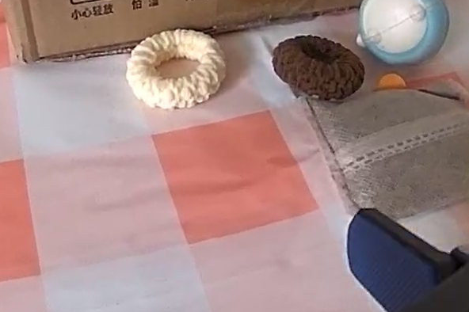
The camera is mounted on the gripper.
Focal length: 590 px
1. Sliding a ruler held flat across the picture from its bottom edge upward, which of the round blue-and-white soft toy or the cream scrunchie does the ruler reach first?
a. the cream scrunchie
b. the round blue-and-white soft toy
a. the cream scrunchie
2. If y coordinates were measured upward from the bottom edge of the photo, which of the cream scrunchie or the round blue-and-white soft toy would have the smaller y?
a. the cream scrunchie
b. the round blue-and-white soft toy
a. the cream scrunchie
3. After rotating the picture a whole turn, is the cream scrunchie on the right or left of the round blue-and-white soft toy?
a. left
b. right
a. left
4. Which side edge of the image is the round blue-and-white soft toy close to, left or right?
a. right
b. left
a. right
